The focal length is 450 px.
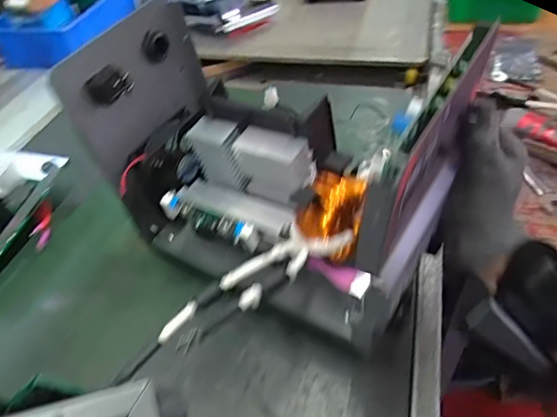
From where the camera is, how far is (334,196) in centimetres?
36.8

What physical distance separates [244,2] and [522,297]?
0.818 meters

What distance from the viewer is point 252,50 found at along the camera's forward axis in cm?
101.1

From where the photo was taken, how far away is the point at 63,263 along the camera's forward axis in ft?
1.652

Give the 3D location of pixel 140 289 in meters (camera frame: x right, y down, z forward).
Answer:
(-0.151, 0.089, 0.485)

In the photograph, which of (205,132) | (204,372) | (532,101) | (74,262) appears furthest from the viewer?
(532,101)

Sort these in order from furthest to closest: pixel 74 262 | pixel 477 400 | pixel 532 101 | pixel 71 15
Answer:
1. pixel 71 15
2. pixel 477 400
3. pixel 532 101
4. pixel 74 262

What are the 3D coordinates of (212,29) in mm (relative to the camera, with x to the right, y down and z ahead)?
(-134, -363, 918)

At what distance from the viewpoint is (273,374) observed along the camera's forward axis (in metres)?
0.410

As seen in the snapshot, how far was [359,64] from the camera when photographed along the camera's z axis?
32.62 inches

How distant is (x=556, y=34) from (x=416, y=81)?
0.214 meters

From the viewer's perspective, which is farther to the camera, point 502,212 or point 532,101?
point 532,101

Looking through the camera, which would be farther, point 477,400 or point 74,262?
point 477,400

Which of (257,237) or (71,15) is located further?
(71,15)

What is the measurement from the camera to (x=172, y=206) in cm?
44.1

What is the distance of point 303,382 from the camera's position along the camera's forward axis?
1.296 feet

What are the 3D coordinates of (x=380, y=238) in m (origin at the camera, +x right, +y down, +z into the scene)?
(0.061, 0.018, 0.271)

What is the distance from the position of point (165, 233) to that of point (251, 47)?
24.31 inches

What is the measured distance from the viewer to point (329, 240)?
37.8cm

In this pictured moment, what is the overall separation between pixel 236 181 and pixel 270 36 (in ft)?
2.070

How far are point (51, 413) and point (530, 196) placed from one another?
0.534m

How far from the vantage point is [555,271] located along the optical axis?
340mm

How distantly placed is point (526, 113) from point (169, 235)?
1.572ft
